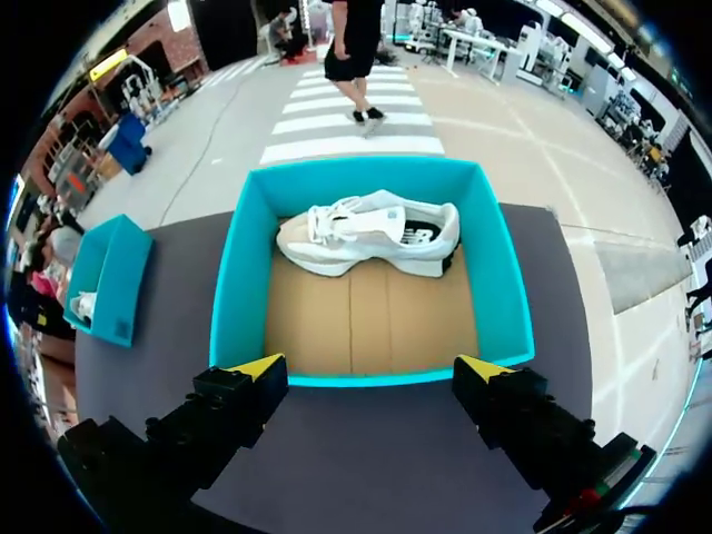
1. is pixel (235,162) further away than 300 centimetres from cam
No.
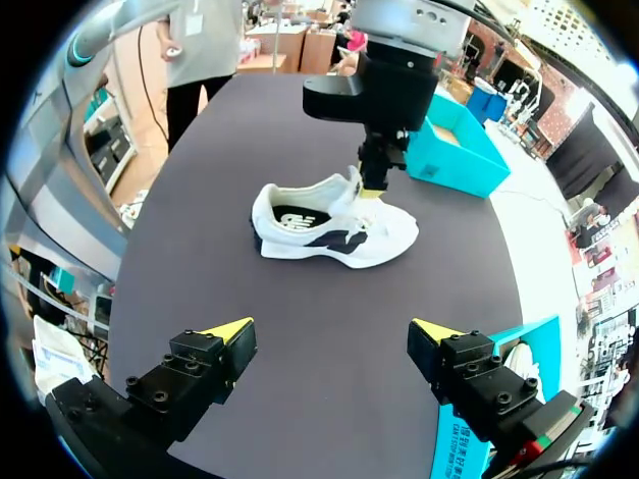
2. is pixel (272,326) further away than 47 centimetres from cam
No.
